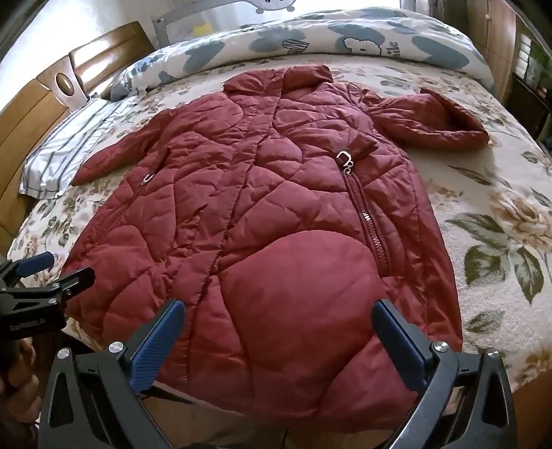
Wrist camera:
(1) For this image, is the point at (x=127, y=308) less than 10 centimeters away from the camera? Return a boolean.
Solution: False
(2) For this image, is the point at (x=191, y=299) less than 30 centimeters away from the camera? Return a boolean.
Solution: True
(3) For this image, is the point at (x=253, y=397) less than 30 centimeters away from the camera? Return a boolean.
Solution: True
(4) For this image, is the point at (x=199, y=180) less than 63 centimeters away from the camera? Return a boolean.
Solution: True
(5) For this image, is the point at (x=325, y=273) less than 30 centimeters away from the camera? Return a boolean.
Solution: True
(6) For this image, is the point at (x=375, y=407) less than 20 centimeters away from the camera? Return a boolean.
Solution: True
